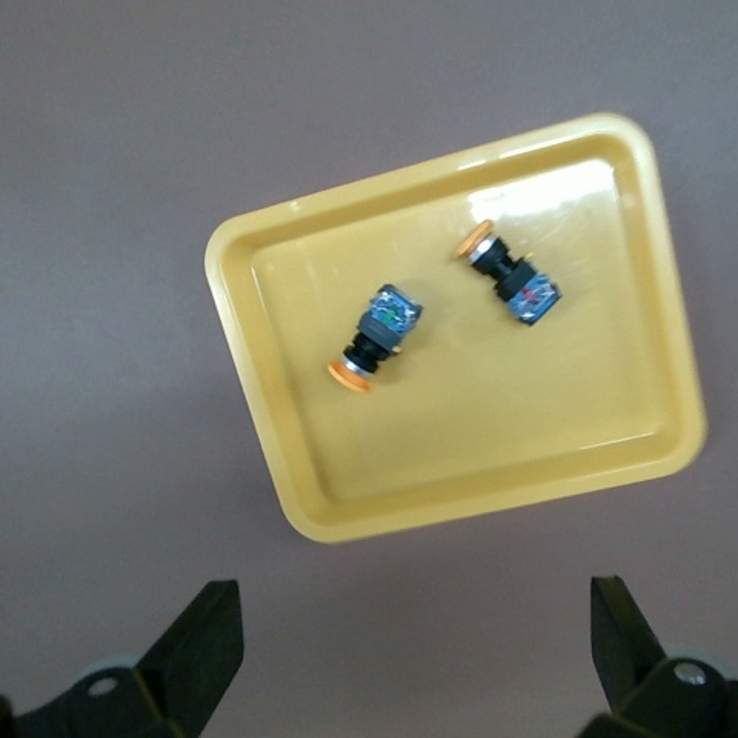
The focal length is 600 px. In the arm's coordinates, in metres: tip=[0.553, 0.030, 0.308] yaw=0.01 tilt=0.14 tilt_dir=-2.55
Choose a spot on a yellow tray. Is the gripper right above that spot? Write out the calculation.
Yellow tray: at (498, 414)
Where the gripper would land: (485, 370)
Error right in the picture ≈ 0.011 m
Error up in the picture ≈ -0.035 m
Picture right, in the arm's axes = (cos(yaw), sin(yaw)) = (cos(0.01), sin(0.01)) = (1.000, 0.010)
Picture up, in the arm's axes = (-sin(yaw), cos(yaw)) = (-0.010, 1.000)
Move = error right × picture right + error up × picture up = 0.011 × (1.000, 0.010) + (-0.035) × (-0.010, 1.000) = (0.011, -0.035) m
Goal = tip + move = (0.553, 0.030) + (0.011, -0.035) = (0.564, -0.005) m
Distance to move = √(0.011² + (-0.035)²) = 0.037 m
Lined up (within 0.02 m)? 0.037 ≥ 0.02, so no
